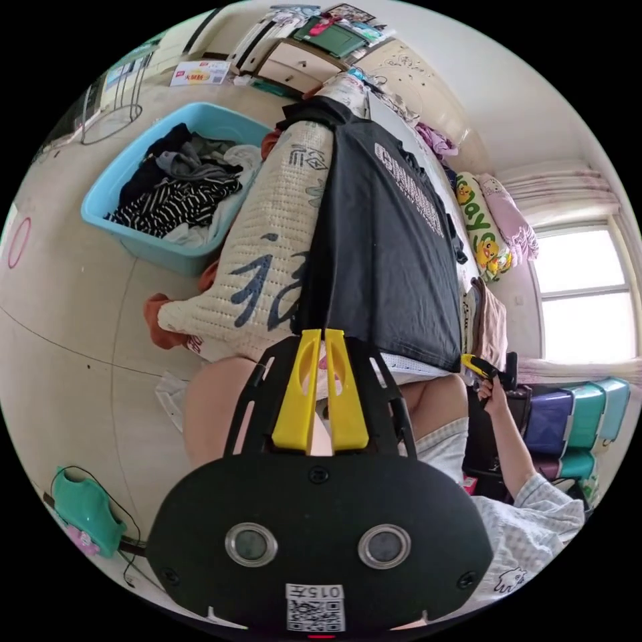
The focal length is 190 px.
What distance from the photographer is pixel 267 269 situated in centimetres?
16.7

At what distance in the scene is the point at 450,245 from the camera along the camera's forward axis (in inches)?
19.92

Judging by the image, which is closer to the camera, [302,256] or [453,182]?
[302,256]

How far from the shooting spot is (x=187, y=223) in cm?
34.7

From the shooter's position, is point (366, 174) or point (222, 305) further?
point (366, 174)

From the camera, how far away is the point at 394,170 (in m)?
0.34

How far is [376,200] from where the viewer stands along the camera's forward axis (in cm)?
25.9

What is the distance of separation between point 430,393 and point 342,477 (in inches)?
18.27

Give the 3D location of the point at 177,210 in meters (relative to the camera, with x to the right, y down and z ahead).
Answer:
(-0.352, -0.283, 0.317)

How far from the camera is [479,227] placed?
97.3 centimetres

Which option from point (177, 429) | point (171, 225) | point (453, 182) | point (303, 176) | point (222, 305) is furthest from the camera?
point (453, 182)

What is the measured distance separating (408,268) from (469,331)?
0.50 metres

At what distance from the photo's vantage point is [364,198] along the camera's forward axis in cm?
24.5

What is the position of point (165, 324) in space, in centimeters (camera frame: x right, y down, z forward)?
(-17.9, -0.3, 16.9)

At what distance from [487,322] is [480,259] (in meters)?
0.91

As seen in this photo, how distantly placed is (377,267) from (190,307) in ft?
0.73

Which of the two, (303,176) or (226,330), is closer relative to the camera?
(226,330)

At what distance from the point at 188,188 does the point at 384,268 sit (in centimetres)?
51.8

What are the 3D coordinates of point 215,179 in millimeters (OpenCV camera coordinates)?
(-292, -402, 364)

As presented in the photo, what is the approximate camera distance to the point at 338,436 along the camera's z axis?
6.2 cm

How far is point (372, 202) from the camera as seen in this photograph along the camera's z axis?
0.834ft

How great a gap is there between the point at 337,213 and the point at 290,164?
0.11m

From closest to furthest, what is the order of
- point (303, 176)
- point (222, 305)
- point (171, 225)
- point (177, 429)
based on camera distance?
point (222, 305), point (303, 176), point (171, 225), point (177, 429)
